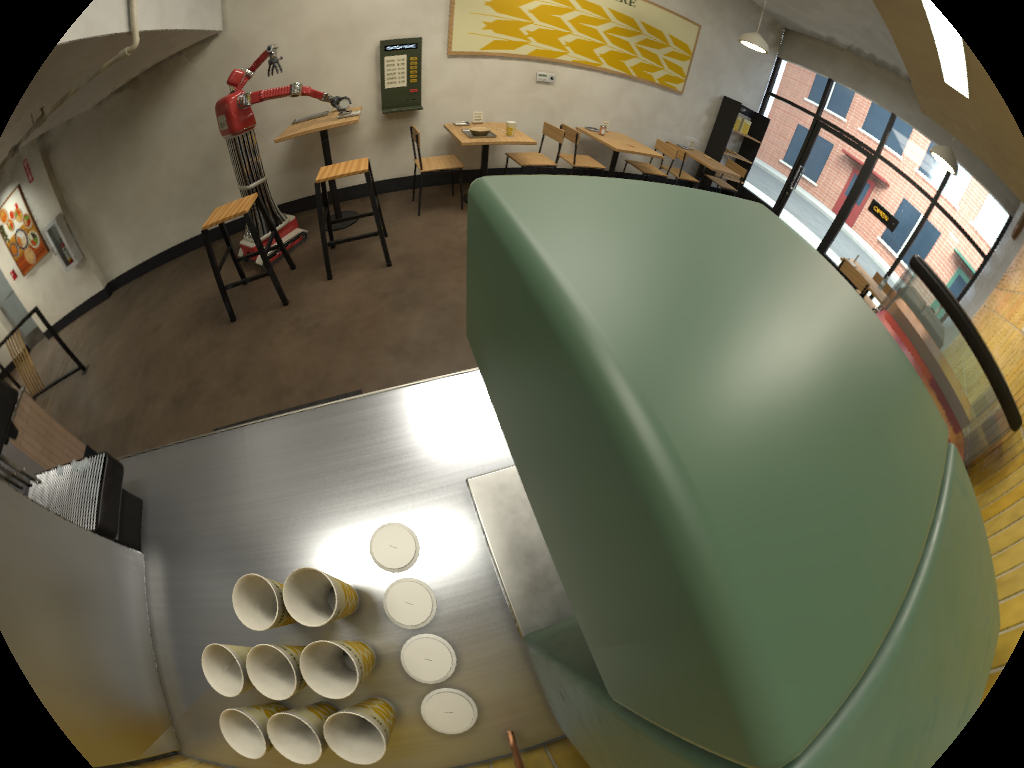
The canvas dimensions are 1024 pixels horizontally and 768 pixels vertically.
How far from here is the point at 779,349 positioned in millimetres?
102

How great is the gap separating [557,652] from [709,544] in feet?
1.060

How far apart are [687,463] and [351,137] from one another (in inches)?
150.09

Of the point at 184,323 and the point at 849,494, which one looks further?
the point at 184,323

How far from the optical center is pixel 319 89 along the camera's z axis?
1.956m

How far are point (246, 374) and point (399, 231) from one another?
1.740 m

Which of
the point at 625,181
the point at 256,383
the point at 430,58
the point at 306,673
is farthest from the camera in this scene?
the point at 430,58

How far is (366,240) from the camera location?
256.6 centimetres

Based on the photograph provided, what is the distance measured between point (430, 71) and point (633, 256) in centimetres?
368.2

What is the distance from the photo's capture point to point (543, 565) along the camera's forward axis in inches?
20.72

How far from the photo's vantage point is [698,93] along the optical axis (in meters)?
2.921

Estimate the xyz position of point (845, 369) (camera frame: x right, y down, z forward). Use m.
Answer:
(0.152, -0.007, 0.103)

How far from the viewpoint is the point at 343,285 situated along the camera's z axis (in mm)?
2206

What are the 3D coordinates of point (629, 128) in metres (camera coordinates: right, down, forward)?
(1.477, -3.213, 3.293)

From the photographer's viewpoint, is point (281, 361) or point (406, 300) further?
point (406, 300)

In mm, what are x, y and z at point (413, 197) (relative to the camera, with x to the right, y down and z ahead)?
(-984, -1863, 2979)

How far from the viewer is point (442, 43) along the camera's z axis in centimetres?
200.4

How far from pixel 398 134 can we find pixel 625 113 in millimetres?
2680

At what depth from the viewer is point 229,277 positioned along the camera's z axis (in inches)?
87.45

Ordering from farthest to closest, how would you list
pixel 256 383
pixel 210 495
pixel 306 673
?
1. pixel 256 383
2. pixel 210 495
3. pixel 306 673

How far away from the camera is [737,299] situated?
0.380ft

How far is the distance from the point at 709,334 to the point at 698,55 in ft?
17.332

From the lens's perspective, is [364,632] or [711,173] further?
[711,173]
